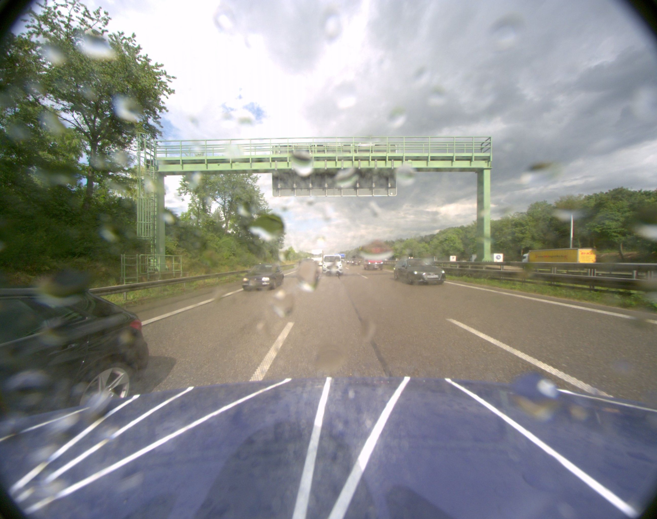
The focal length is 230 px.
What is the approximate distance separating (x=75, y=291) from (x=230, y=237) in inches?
1030

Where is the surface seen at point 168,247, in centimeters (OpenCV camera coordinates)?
(-1254, -110, 1795)

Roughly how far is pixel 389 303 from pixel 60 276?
14.8m

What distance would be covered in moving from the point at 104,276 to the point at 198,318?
9608mm

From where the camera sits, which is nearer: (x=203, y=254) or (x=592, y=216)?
(x=203, y=254)

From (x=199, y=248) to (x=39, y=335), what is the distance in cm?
2547

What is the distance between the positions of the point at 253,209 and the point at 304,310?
30660 mm

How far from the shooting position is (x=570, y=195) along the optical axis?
2361 inches

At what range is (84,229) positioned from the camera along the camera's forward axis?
12826 millimetres

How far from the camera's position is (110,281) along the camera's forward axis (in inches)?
484

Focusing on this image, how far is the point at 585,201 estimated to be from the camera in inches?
2263

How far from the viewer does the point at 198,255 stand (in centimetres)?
2250

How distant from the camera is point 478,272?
1274 cm

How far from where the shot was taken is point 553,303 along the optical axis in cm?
774

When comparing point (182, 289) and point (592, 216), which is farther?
point (592, 216)

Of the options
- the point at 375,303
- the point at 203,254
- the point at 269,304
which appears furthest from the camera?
the point at 203,254

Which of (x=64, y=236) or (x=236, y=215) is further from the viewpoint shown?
(x=236, y=215)

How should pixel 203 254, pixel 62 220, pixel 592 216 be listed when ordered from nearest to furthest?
pixel 62 220 < pixel 203 254 < pixel 592 216

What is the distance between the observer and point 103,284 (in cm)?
1162

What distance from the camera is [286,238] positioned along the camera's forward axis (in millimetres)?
57192

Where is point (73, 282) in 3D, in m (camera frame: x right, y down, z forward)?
(-11.83, 0.93, 10.63)

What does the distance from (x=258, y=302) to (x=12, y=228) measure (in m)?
11.7

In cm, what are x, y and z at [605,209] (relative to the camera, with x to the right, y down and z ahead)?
(5666, -1083, 4733)
